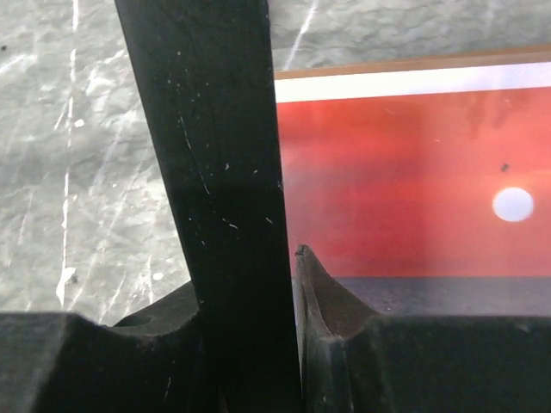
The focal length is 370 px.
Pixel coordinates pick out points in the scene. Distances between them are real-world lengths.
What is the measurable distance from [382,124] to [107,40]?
23.2 cm

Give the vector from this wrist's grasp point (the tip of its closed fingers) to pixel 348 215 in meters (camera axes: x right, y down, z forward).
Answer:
(0.055, -0.011, 0.124)

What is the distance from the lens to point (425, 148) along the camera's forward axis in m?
0.27

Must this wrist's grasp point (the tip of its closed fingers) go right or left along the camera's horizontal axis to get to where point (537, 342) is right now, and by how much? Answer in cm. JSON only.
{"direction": "right", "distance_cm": 2.4}

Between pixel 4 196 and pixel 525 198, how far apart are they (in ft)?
1.35

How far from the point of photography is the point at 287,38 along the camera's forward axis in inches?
11.11

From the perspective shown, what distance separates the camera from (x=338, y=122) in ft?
0.90

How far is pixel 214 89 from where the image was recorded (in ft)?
0.23

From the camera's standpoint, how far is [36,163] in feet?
1.04

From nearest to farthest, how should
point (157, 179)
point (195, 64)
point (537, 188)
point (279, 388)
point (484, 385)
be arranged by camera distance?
1. point (484, 385)
2. point (195, 64)
3. point (279, 388)
4. point (537, 188)
5. point (157, 179)

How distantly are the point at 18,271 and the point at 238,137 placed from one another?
33.3 cm

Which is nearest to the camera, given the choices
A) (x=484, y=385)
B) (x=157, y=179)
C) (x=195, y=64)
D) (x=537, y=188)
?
(x=484, y=385)

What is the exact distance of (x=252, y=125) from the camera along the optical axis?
0.07 meters

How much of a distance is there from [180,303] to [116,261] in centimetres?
24.6

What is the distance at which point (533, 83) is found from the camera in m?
0.25

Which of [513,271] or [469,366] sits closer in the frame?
[469,366]

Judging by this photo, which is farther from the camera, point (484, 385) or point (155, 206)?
point (155, 206)

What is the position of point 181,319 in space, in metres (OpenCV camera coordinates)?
(-0.019, 0.023, 0.075)

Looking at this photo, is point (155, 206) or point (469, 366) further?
point (155, 206)

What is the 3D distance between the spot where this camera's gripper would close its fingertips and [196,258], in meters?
0.07

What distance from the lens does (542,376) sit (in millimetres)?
29

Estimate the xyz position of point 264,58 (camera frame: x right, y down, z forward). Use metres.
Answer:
(-0.002, -0.026, 0.067)

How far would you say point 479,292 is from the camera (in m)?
0.26

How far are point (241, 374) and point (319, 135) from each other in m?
0.21

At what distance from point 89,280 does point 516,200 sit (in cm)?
33.3

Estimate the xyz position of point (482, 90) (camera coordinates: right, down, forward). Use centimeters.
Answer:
(14.7, -8.2, 25.9)

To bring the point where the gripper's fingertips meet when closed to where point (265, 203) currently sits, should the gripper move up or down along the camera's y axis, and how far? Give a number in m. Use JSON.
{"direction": "up", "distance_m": 0.019}
